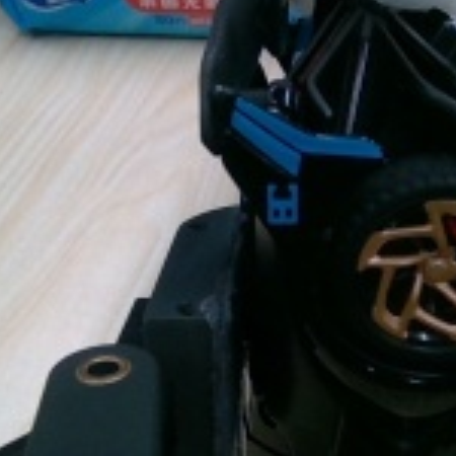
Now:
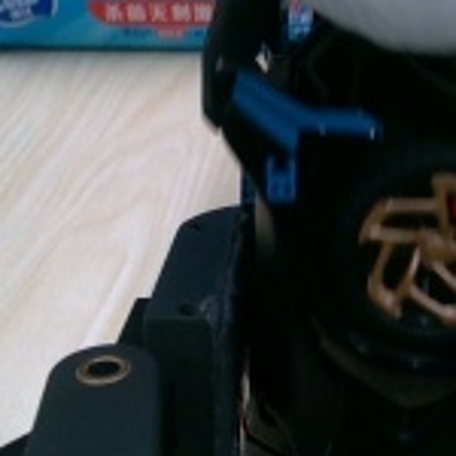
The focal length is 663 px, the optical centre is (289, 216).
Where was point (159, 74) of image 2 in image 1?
[189, 61]
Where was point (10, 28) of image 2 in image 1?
[45, 13]
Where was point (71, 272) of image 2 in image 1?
[106, 248]
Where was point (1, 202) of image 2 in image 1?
[37, 180]
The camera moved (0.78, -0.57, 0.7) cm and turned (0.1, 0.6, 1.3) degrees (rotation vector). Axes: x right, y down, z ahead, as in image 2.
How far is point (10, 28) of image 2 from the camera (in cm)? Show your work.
Same point in image 1: (45, 13)
Lens distortion: small
Without the rotation = (45, 13) rotated by (-0.1, -0.6, -1.3) degrees = (33, 19)
Parallax in x = 33 - 10 = 23 px
Pixels from centre = 33 - 289 = -256 px
Depth = (focal length · move right - pixels from centre · move ahead) / parallax = (663 · 0.78 - (-256) · 0.7) / 23 = (517.14 - (-179.2)) / 23 = 696.34 / 23 = 30.3 cm
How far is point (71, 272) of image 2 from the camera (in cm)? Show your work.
Same point in image 1: (106, 248)
Lens distortion: small
Without the rotation = (106, 248) rotated by (-0.1, -0.6, -1.3) degrees = (99, 253)
Parallax in x = 99 - 71 = 28 px
Pixels from centre = 99 - 289 = -190 px
Depth = (focal length · move right - pixels from centre · move ahead) / parallax = (663 · 0.78 - (-190) · 0.7) / 28 = (517.14 - (-133)) / 28 = 650.14 / 28 = 23.2 cm
